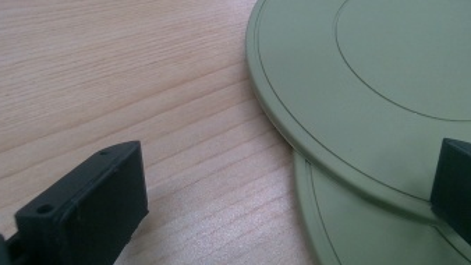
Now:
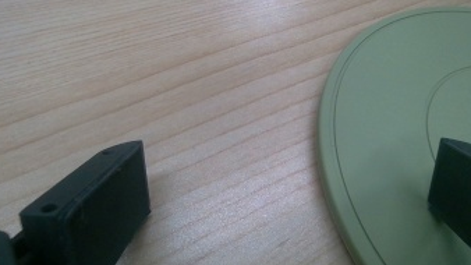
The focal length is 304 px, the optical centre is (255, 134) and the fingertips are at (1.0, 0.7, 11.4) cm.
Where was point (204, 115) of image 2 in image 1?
[181, 143]
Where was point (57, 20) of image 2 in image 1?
[38, 50]
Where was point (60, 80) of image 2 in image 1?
[38, 111]
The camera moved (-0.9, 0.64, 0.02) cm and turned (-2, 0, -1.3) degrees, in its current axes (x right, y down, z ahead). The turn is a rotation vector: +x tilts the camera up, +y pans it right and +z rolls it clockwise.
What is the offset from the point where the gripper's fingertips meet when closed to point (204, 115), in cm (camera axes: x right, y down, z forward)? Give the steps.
Match in image 1: (181, 143)
Lens distortion: small
With the camera's turn undone = (181, 143) rotated by (2, 0, 1.3) degrees = (181, 131)
Parallax in x = 181 - 204 = -23 px
Pixels from centre = 181 - 255 = -74 px
Depth = (focal length × move right - pixels from centre × move ahead) / parallax = (304 × (-0.9) - (-74) × 0.02) / (-23) = (-273.6 - (-1.48)) / (-23) = -272.12 / (-23) = 11.8 cm
Right of the camera = (x - centre x) × depth / focal length = (204 - 255) × 11.8 / 304 = -2.0 cm
Down from the camera = (y - centre y) × depth / focal length = (115 - 134) × 11.8 / 304 = -0.7 cm
From the fingertips = (right, down, depth) - fingertips = (-2.0, -0.7, 11.8) - (1.0, 0.7, 11.4) = (-3.0, -1.4, 0.4) cm
Between the fingers? maybe
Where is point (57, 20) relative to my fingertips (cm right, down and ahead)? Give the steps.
Match in image 1: (38, 50)
Lens distortion: small
With the camera's turn undone = (38, 50) rotated by (2, 0, 1.3) degrees = (38, 33)
Parallax in x = 38 - 57 = -19 px
Pixels from centre = 38 - 255 = -217 px
Depth = (focal length × move right - pixels from centre × move ahead) / parallax = (304 × (-0.9) - (-217) × 0.02) / (-19) = (-273.6 - (-4.34)) / (-19) = -269.26 / (-19) = 14.2 cm
Right of the camera = (x - centre x) × depth / focal length = (57 - 255) × 14.2 / 304 = -9.2 cm
Down from the camera = (y - centre y) × depth / focal length = (20 - 134) × 14.2 / 304 = -5.3 cm
From the fingertips = (right, down, depth) - fingertips = (-9.2, -5.3, 14.2) - (1.0, 0.7, 11.4) = (-10.2, -6.0, 2.8) cm
Between the fingers? no
